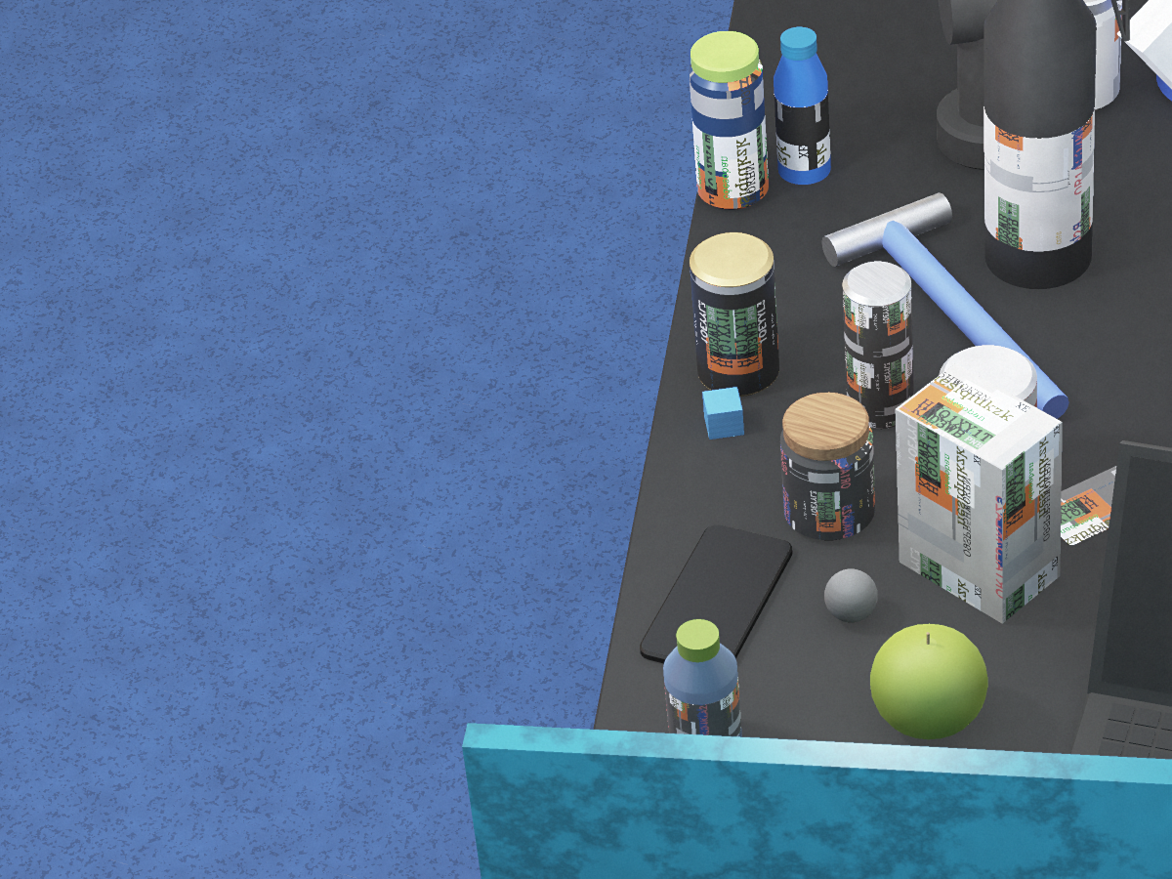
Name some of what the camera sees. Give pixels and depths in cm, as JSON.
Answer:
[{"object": "hammer", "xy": [933, 276], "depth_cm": 296.0}, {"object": "can", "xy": [734, 313], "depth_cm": 284.2}]

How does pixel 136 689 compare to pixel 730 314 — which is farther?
pixel 136 689

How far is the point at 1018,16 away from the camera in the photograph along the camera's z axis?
9.252 ft

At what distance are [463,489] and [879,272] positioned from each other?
1088 millimetres

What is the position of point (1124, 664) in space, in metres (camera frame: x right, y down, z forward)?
(0.387, 0.162, 2.605)

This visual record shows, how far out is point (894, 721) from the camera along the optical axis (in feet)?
8.48

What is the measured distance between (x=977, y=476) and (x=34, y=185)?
191.8cm

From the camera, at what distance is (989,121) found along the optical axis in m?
2.90

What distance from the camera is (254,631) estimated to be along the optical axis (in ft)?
12.06

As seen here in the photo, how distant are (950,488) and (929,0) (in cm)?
77.6

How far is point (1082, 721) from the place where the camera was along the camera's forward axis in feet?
8.52

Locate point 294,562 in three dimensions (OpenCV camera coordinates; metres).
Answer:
(-0.301, 0.127, 3.747)

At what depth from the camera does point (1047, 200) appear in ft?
9.56

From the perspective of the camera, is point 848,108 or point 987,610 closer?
point 987,610

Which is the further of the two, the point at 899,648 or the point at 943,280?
the point at 943,280

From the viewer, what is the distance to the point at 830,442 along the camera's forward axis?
8.888 ft

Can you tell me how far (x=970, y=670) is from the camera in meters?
2.57

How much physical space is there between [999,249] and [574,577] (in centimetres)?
86.1
